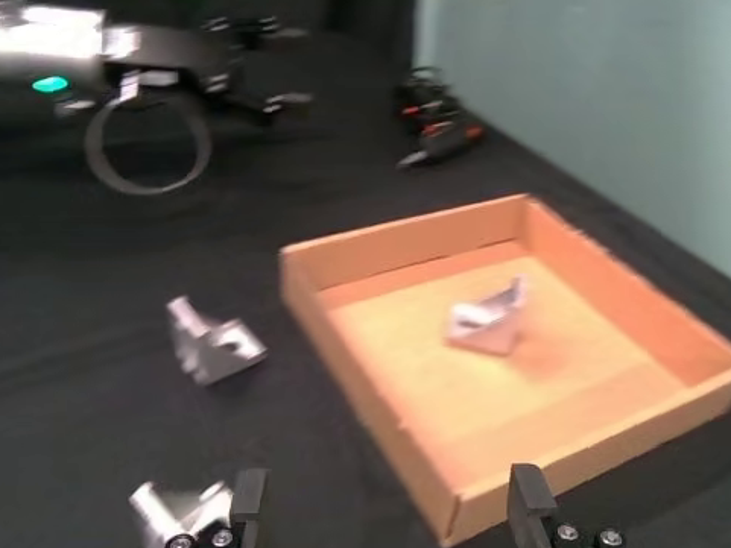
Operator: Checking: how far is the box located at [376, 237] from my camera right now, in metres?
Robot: Around 0.411 metres.
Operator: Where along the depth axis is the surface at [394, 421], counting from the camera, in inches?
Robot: I'd estimate 11.3 inches.
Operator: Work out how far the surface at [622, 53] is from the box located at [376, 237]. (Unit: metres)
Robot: Just about 0.590 metres.
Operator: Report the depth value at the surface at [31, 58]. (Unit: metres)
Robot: 0.392 metres.
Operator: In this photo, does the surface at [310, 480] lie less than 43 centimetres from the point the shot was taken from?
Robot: yes
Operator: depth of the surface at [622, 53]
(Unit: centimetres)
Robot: 81.2 centimetres from the camera.
